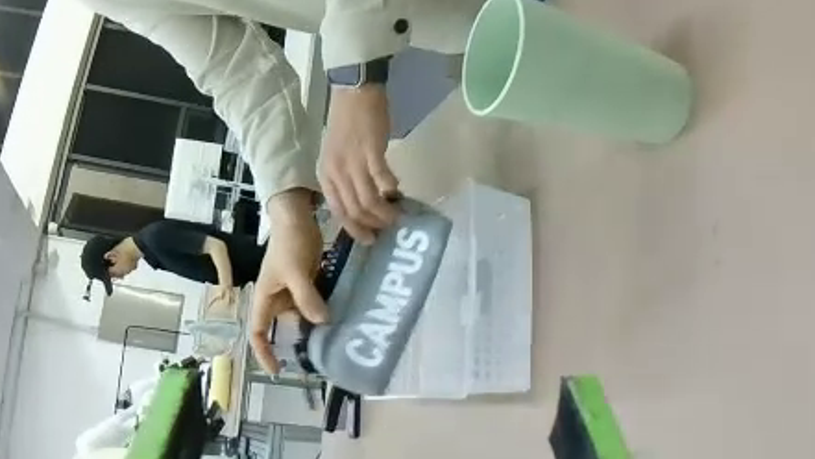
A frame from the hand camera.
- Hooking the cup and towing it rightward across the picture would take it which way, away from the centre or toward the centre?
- away from the centre
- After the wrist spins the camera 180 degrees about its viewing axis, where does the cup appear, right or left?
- left
